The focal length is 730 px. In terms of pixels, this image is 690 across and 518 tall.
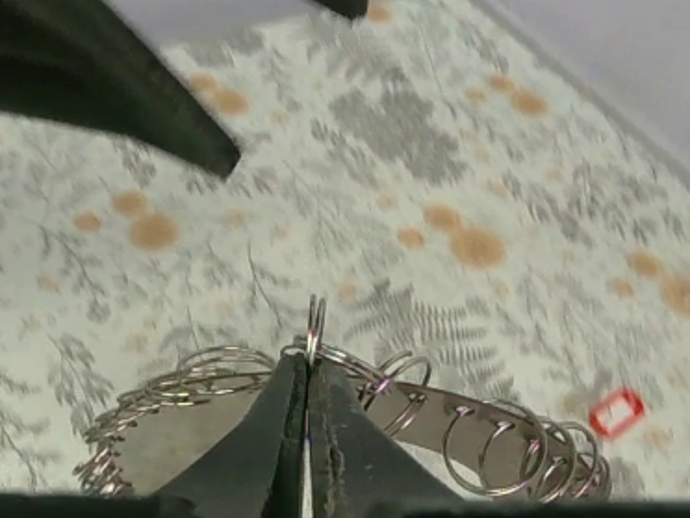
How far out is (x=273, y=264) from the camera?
57.1cm

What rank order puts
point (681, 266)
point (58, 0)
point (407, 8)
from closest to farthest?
point (58, 0) → point (681, 266) → point (407, 8)

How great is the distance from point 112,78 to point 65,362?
38.9 cm

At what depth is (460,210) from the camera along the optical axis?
2.082ft

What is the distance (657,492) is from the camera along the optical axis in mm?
476

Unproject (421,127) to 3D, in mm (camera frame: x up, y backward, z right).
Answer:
(126, -708, 73)

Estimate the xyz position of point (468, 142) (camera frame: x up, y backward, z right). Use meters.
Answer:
(0.111, -0.699, 0.117)

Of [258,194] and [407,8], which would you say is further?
[407,8]

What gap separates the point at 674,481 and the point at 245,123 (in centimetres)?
46.1

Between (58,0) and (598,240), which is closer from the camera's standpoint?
(58,0)

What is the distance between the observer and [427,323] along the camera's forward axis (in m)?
0.549

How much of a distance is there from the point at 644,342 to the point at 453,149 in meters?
0.246

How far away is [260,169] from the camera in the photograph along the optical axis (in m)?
0.643

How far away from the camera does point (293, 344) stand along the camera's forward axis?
0.516m

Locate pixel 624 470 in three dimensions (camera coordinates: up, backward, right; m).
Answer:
(-0.141, -0.485, 0.185)

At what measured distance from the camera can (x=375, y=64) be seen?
77.0cm

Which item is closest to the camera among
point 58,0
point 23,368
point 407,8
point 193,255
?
point 58,0

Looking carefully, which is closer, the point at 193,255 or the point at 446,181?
the point at 193,255

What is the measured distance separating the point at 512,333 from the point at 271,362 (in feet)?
0.602

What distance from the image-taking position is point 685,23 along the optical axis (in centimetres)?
68.3

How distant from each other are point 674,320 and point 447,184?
217mm

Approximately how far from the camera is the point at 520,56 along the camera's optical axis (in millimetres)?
809

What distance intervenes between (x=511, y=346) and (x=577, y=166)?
0.763 ft
